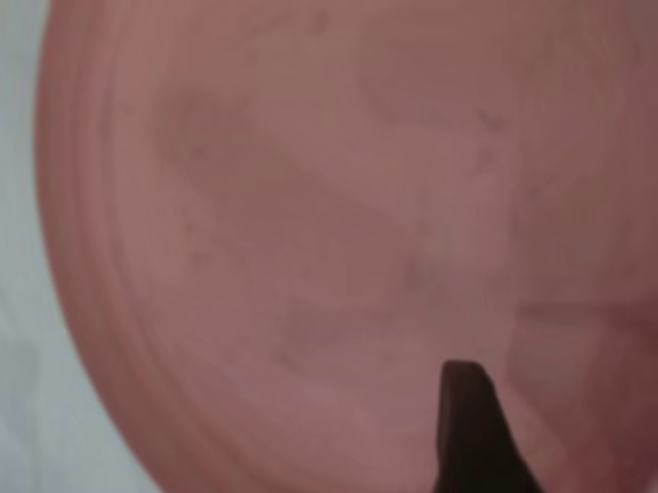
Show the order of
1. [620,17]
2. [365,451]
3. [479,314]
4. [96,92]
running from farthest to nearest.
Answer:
1. [96,92]
2. [365,451]
3. [479,314]
4. [620,17]

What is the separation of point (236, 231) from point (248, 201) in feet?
0.037

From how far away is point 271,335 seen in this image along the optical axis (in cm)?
19.3

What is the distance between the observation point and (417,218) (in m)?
0.153

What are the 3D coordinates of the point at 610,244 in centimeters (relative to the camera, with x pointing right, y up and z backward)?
(5.8, 0.1, -12.7)

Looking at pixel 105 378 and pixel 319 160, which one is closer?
pixel 319 160

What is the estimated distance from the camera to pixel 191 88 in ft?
0.628

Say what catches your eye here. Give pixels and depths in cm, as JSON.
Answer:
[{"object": "round salmon-pink matte plate", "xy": [309, 236], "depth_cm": 17.6}]

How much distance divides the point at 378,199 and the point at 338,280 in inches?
1.07

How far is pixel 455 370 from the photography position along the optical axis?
12.0 centimetres

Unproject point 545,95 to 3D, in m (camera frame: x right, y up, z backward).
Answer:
(0.045, 0.032, -0.128)

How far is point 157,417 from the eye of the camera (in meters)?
0.228

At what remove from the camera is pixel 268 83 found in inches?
6.81

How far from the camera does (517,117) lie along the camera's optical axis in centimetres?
13.3

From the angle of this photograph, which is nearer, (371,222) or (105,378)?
(371,222)

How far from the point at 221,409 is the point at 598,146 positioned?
0.148m

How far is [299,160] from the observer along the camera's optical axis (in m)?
0.172

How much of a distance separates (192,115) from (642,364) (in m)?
0.140
